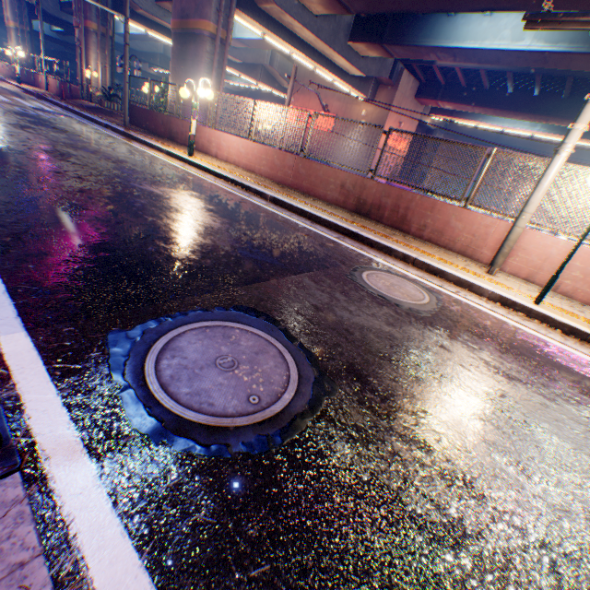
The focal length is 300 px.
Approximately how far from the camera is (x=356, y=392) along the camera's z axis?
7.18 ft

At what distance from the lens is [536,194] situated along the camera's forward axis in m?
5.35

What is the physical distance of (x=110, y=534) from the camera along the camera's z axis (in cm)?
112

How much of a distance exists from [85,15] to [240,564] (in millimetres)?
31440

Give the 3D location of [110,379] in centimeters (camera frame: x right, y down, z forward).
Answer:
(-108, 49, 173)

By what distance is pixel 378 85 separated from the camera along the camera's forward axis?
992 inches

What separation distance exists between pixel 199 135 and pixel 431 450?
13.8 m

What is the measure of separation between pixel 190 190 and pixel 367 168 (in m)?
4.62

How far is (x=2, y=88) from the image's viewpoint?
17859mm

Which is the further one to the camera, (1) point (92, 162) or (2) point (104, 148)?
(2) point (104, 148)

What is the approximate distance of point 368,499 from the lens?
150 cm

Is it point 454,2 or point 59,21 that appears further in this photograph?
point 59,21

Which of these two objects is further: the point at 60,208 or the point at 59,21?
the point at 59,21

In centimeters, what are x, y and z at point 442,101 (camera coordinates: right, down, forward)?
(1273, -1671, 2553)

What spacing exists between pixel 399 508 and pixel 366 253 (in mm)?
4859

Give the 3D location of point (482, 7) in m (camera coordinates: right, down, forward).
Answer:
(7.32, -11.21, 11.52)

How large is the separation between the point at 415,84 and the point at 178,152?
82.5ft

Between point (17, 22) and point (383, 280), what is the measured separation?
5029 centimetres

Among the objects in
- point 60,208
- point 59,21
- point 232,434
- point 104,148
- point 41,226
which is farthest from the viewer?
point 59,21

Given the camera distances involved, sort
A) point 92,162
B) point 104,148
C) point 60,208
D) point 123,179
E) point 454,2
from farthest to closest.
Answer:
point 454,2, point 104,148, point 92,162, point 123,179, point 60,208

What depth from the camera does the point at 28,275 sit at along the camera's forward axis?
2.40 m

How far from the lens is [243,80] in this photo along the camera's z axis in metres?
46.5

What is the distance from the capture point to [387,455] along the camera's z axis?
176cm
